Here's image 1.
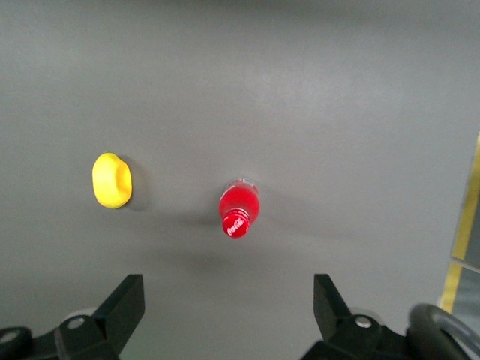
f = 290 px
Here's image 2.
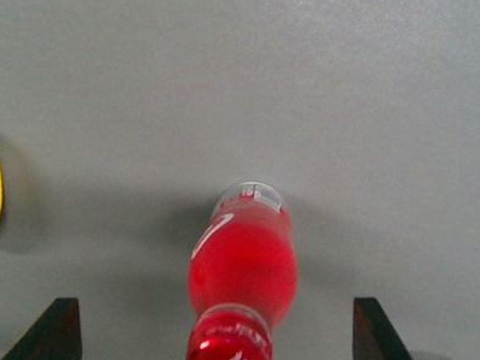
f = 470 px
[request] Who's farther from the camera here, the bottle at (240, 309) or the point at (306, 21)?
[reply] The point at (306, 21).
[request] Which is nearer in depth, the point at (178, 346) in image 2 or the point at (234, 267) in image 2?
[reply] The point at (234, 267) in image 2.
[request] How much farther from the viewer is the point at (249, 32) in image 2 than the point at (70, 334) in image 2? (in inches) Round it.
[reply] 6 inches.
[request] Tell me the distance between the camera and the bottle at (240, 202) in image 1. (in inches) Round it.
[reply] 13 inches.
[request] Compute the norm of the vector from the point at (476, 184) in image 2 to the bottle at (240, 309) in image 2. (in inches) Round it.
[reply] 9 inches.
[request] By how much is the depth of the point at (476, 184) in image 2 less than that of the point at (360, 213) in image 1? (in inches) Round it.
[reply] 6 inches.
